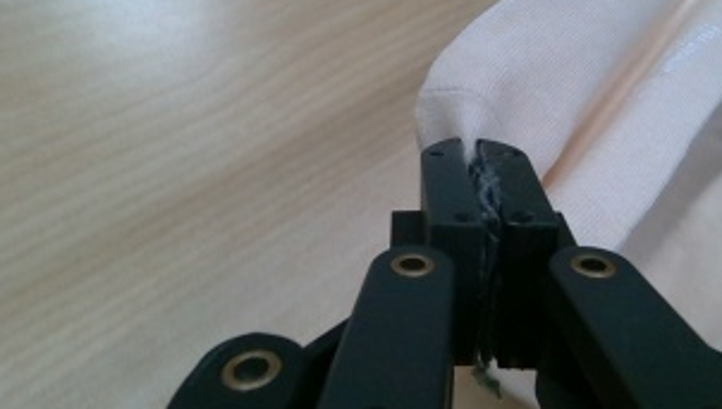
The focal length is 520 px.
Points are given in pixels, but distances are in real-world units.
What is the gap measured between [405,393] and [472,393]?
0.345ft

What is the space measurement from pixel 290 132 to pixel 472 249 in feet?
0.426

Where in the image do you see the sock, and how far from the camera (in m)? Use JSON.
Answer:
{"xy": [615, 70], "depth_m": 0.137}

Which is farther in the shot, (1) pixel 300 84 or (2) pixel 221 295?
(1) pixel 300 84

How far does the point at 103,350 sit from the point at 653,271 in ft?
0.562

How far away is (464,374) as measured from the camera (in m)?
0.151

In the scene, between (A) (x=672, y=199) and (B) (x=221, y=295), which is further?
(A) (x=672, y=199)

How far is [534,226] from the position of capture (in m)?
0.075

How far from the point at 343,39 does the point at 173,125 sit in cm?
8.0

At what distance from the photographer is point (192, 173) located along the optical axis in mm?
183

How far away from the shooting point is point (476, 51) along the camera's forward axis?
0.117m

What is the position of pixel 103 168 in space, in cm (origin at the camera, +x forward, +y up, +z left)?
(18.2, 1.2, 8.5)

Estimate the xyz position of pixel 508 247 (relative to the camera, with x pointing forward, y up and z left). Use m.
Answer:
(0.077, -0.006, -0.022)

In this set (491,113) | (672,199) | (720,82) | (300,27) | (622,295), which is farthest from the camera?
(300,27)

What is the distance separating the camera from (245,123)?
19.6 cm

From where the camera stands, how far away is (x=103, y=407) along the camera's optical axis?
0.470 ft

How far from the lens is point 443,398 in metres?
0.052

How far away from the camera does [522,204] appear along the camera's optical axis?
3.16 inches
